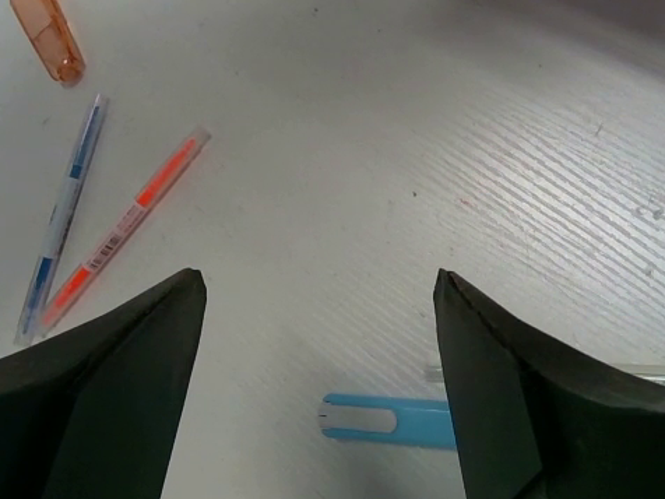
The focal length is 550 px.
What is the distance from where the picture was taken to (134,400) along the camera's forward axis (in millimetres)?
103

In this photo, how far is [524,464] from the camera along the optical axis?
81mm

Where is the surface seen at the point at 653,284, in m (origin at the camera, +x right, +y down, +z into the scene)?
(0.122, 0.013, 0.206)

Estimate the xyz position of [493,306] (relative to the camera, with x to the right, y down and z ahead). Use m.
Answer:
(0.034, 0.012, 0.115)

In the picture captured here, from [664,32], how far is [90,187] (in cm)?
30.2

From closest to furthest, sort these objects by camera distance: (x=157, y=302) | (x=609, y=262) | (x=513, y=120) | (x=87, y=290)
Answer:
1. (x=157, y=302)
2. (x=609, y=262)
3. (x=513, y=120)
4. (x=87, y=290)

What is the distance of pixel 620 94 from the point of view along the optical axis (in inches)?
8.60

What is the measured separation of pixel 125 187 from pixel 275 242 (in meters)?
0.104

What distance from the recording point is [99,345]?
0.301 ft

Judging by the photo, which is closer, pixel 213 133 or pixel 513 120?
pixel 513 120

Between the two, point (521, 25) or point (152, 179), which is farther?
point (152, 179)

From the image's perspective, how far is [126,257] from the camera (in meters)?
0.303

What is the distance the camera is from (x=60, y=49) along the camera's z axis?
0.333 m

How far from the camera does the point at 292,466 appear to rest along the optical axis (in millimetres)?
251

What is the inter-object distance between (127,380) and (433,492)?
168mm

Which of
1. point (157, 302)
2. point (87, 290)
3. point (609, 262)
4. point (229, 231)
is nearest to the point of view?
point (157, 302)

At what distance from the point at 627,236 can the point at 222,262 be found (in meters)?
0.185

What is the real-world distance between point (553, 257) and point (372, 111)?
0.350ft

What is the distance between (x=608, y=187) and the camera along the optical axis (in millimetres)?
216

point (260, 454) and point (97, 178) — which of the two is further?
point (97, 178)

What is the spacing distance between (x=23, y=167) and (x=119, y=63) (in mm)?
92

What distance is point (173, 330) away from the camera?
0.126m

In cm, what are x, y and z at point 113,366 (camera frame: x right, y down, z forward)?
(-3.7, 2.0, 9.3)
